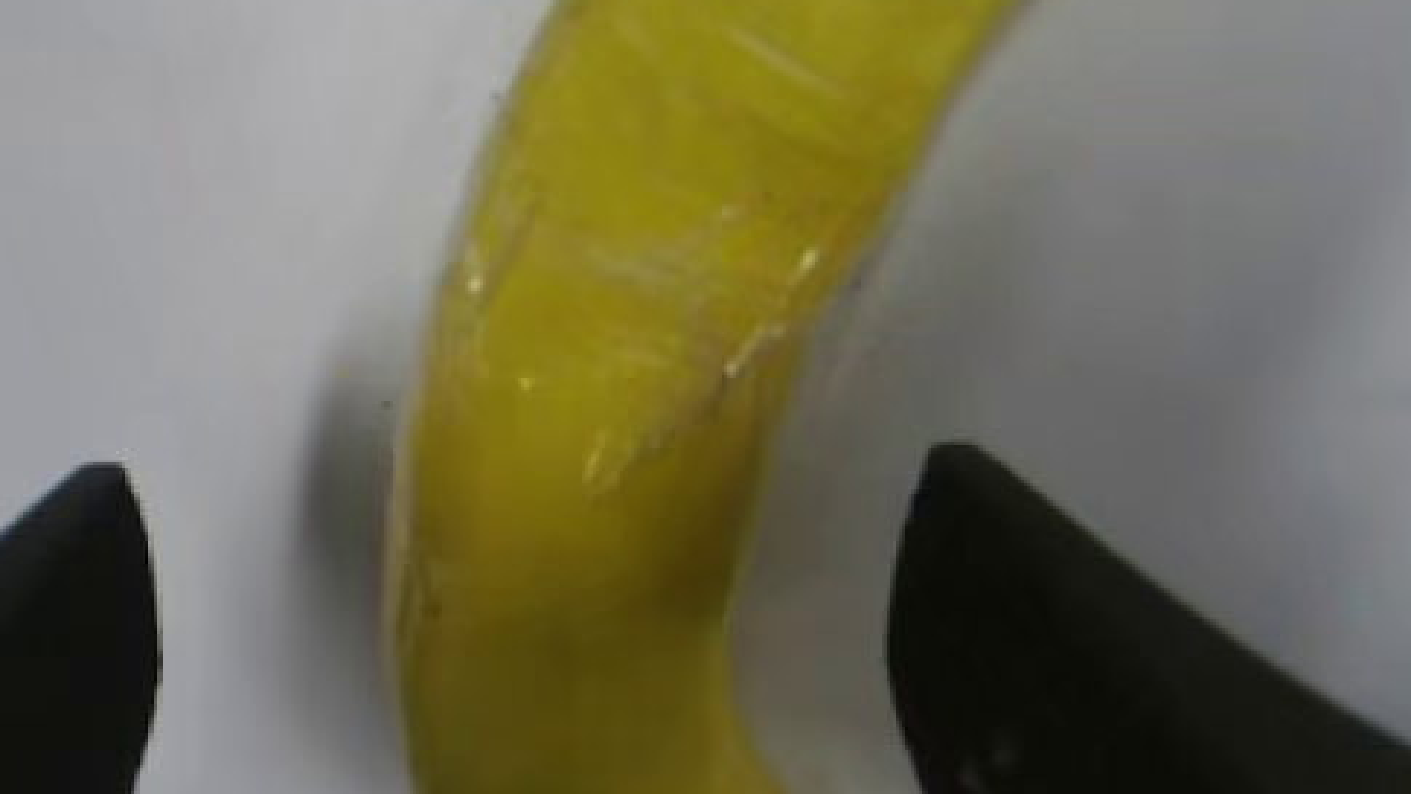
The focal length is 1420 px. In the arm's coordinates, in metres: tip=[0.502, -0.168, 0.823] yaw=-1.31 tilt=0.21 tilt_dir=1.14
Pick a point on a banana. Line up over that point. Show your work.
Banana: pixel (653, 391)
Spot straight below the gripper: (557, 478)
Error right in the image ≈ 0.010 m
Error up in the image ≈ 0.009 m
Image right, in the arm's axes = (cos(yaw), sin(yaw)) = (cos(-1.31), sin(-1.31)) = (0.258, -0.966)
Image up, in the arm's axes = (-sin(yaw), cos(yaw)) = (0.966, 0.258)
Move = error right × image right + error up × image up = 0.010 × (0.258, -0.966) + 0.009 × (0.966, 0.258) = (0.011, -0.007) m
Target = tip + move = (0.502, -0.168) + (0.011, -0.007) = (0.513, -0.175) m
Length of the move = √(0.011² + (-0.007)²) = 0.013 m
Lined up to begin with (within 0.02 m)? 0.013 < 0.02, so yes
